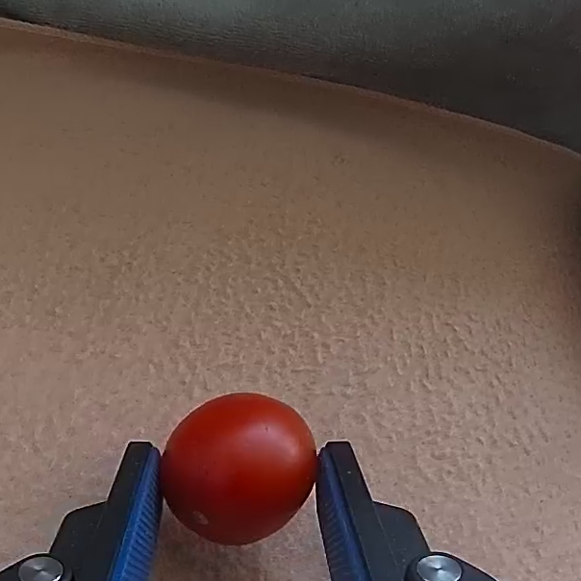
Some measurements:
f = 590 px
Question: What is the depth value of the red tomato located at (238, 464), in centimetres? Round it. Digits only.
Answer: 11

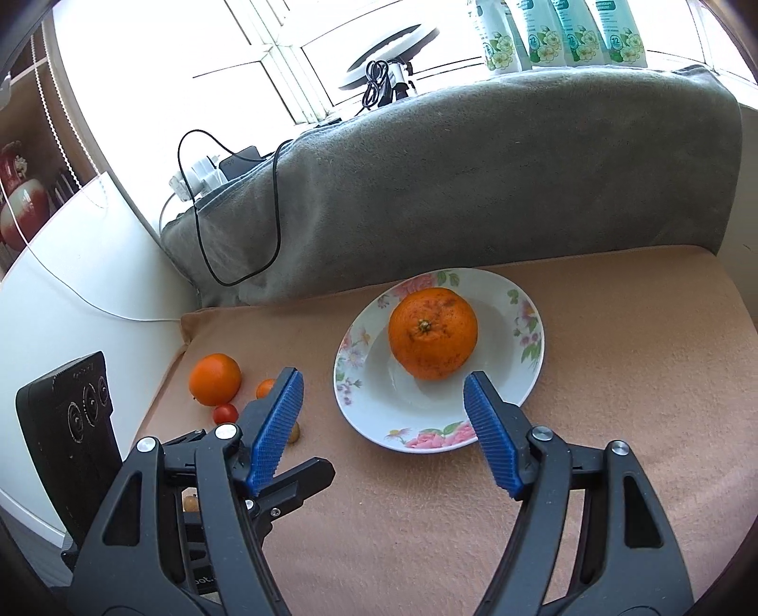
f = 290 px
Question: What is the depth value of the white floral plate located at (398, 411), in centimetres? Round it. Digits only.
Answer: 22

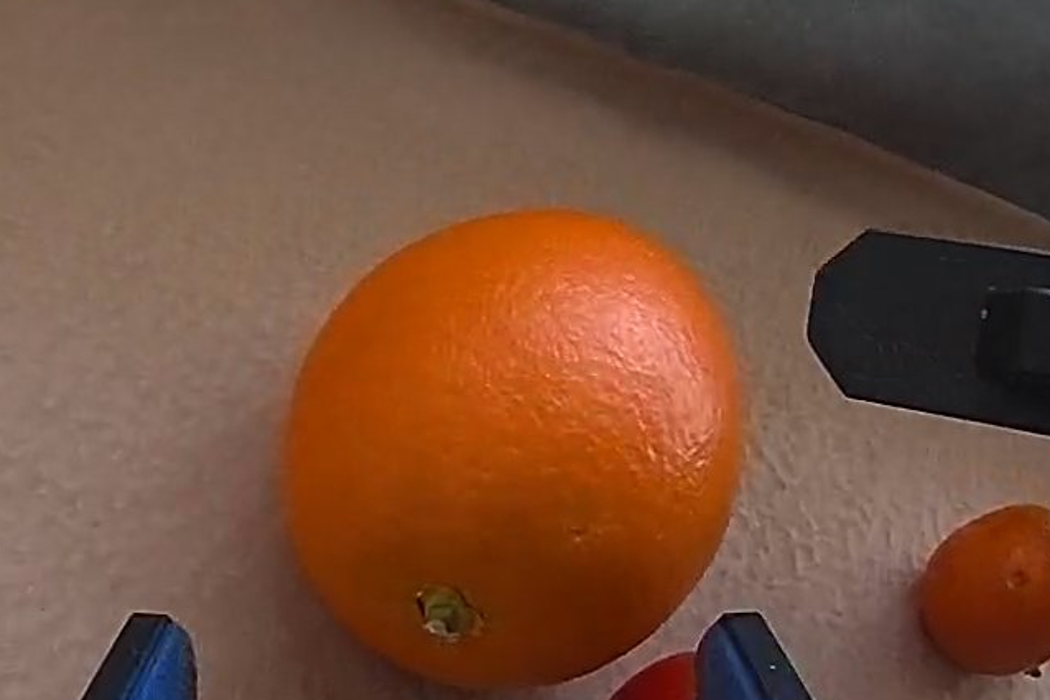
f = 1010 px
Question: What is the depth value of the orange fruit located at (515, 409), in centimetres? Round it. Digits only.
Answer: 12

